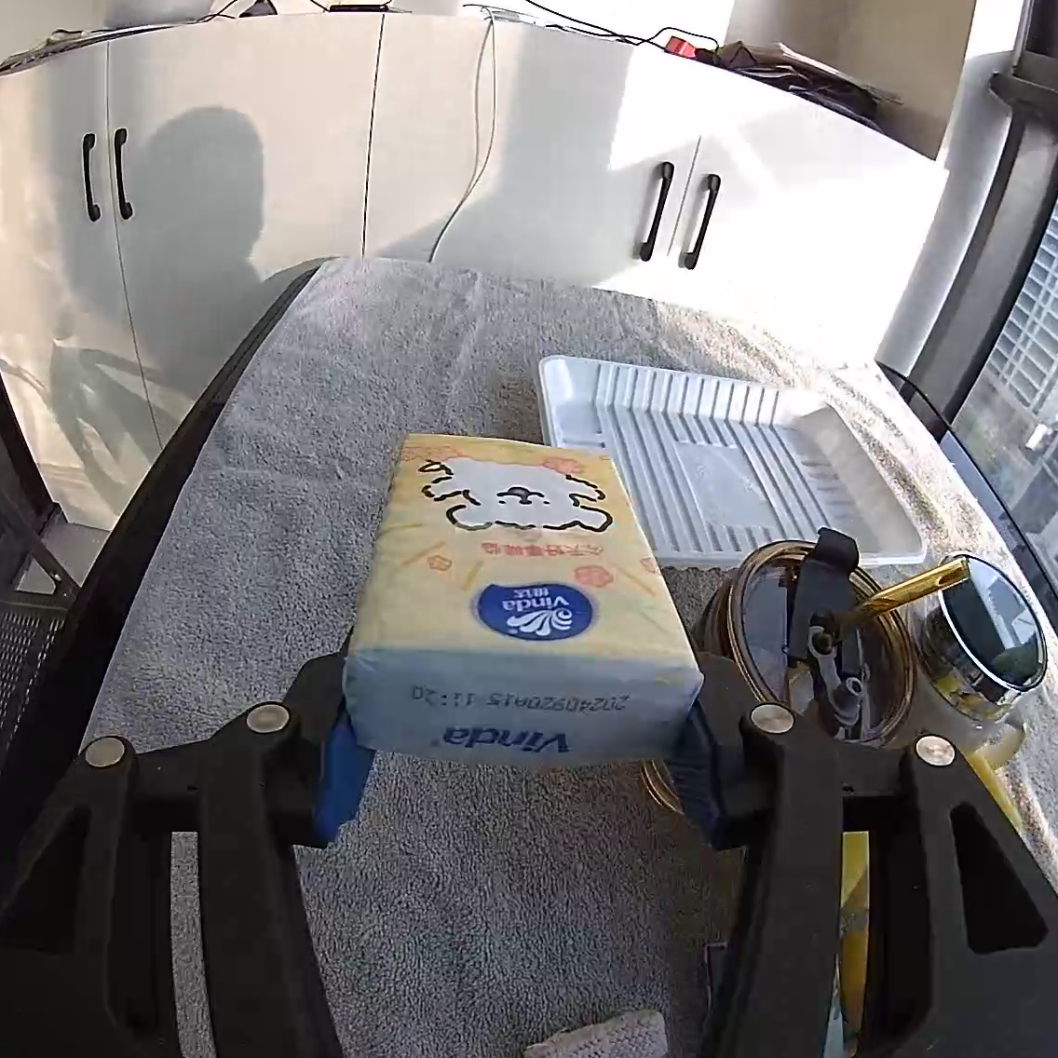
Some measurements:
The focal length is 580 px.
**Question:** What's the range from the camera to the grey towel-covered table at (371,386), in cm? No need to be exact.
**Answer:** 42 cm.

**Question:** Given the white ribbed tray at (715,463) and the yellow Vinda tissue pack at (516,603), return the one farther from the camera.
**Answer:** The white ribbed tray.

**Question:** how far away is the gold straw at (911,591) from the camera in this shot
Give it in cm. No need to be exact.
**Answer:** 15 cm.

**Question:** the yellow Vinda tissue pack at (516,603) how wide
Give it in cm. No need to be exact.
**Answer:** 5 cm.

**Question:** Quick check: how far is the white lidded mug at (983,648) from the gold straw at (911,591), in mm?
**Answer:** 59 mm.

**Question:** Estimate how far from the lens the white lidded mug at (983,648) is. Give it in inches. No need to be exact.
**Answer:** 6 in.

